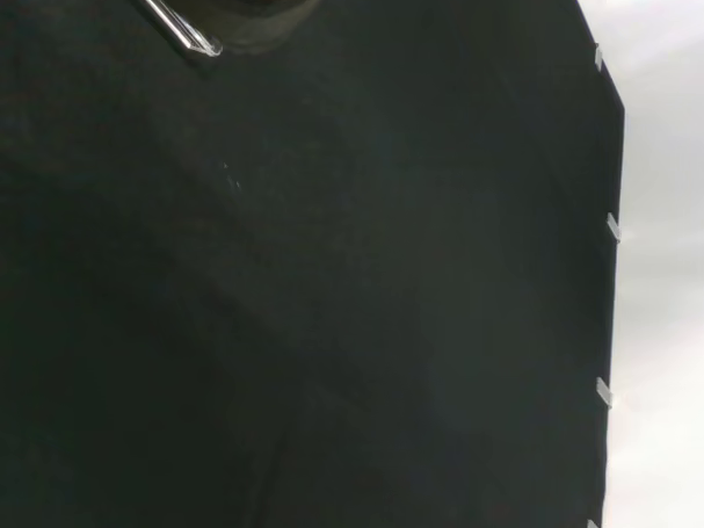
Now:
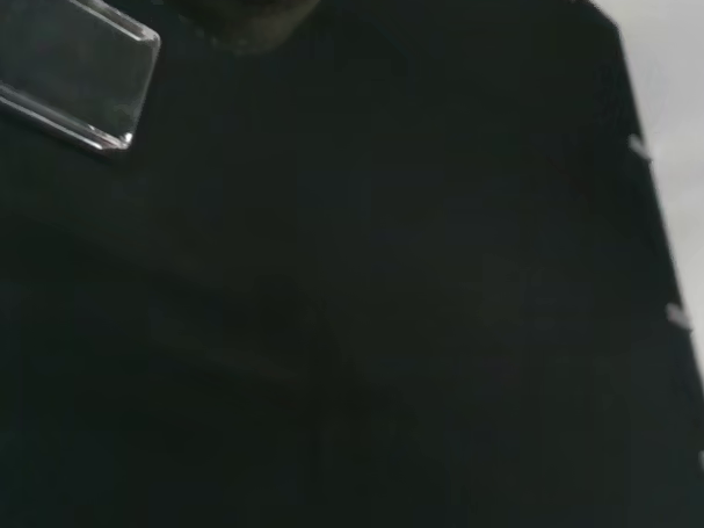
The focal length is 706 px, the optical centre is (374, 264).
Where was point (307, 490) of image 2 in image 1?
[278, 448]
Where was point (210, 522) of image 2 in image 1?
[189, 451]
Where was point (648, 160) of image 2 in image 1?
[617, 241]
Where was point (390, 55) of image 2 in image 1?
[448, 60]
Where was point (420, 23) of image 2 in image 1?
[479, 41]
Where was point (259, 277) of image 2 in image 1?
[290, 228]
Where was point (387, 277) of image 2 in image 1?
[393, 269]
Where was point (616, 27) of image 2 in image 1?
[621, 110]
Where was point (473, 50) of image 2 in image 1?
[513, 85]
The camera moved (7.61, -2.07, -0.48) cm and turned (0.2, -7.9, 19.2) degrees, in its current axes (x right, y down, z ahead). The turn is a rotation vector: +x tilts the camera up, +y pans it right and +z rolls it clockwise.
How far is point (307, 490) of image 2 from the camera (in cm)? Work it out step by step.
In image 1: (278, 448)
Lens distortion: small
With the camera's turn undone = (278, 448) rotated by (-0.2, 7.9, -19.2) degrees = (440, 455)
Shift in x = 440 − 307 = 133 px
Pixels from centre = 440 − 374 = 66 px
Depth = (focal length × move right − pixels from centre × move ahead) ÷ shift = (706 × 7.61 − 66 × (-0.48)) ÷ 133 = (5372.66 − (-31.68)) ÷ 133 = 5404.34 ÷ 133 = 40.6 cm
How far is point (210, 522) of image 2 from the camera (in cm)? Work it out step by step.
In image 1: (189, 451)
Lens distortion: small
With the camera's turn undone = (189, 451) rotated by (-0.2, 7.9, -19.2) degrees = (358, 483)
Shift in x = 358 − 210 = 148 px
Pixels from centre = 358 − 374 = -16 px
Depth = (focal length × move right − pixels from centre × move ahead) ÷ shift = (706 × 7.61 − (-16) × (-0.48)) ÷ 148 = (5372.66 − 7.68) ÷ 148 = 5364.98 ÷ 148 = 36.2 cm
